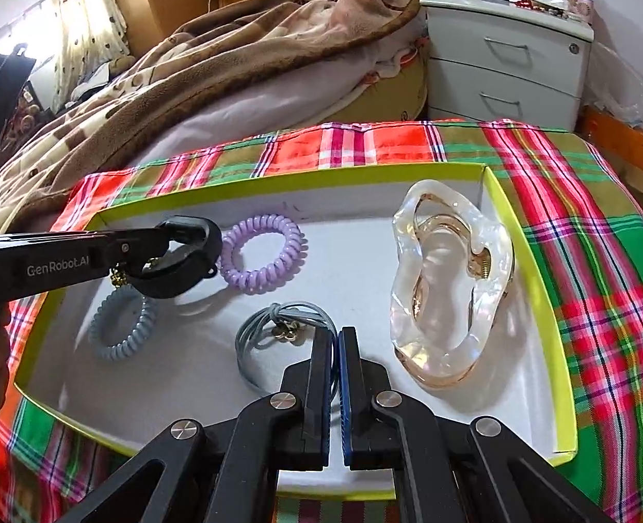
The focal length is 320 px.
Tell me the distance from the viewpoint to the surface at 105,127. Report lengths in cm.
39.2 centimetres, roughly.

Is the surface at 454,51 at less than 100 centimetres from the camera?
yes

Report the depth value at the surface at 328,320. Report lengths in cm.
Estimated at 14.2 centimetres.

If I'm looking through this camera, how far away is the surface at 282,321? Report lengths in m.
Estimated at 0.147 metres.

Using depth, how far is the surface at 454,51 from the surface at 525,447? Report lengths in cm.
I get 78.7 centimetres.

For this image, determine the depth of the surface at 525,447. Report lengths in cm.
5.3 centimetres, roughly.

